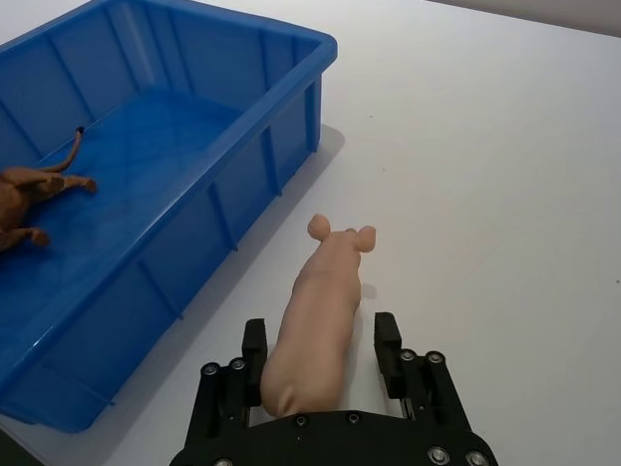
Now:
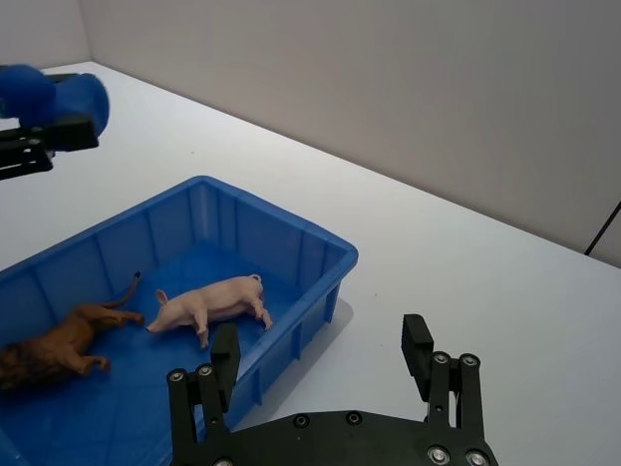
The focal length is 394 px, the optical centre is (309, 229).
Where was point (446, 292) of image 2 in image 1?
[459, 101]
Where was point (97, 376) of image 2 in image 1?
[34, 252]
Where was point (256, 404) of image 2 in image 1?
[232, 251]
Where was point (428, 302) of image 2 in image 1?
[437, 115]
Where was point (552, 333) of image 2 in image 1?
[598, 126]
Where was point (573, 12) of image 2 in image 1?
out of view
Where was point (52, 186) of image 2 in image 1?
out of view
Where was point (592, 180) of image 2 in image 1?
out of view
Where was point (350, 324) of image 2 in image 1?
[342, 151]
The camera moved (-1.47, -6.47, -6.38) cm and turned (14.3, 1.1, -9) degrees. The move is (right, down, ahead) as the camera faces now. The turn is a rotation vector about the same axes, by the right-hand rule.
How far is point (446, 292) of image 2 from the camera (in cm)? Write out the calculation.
Match in image 1: (459, 101)
Lens distortion: small
Corrected for the turn = (459, 101) rotated by (-14.3, -1.1, 9) degrees = (454, 227)
Shift in y = 227 - 292 = -65 px
Pixels from centre = 227 - 229 = -2 px
Depth = (focal length · move down - pixels from centre · move ahead) / shift = (394 · (-6.47) - (-2) · (-6.38)) / (-65) = (-2549.18 - 12.76) / (-65) = -2561.94 / (-65) = 39.4 cm
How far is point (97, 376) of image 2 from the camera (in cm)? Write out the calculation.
Match in image 1: (34, 252)
Lens distortion: small
Corrected for the turn = (34, 252) rotated by (-14.3, -1.1, 9) degrees = (5, 308)
Shift in x = 5 - 97 = -92 px
Pixels from centre = 5 - 309 = -304 px
Depth = (focal length · move right - pixels from centre · move ahead) / shift = (394 · (-1.47) - (-304) · (-6.38)) / (-92) = (-579.18 - 1939.52) / (-92) = -2518.7 / (-92) = 27.4 cm
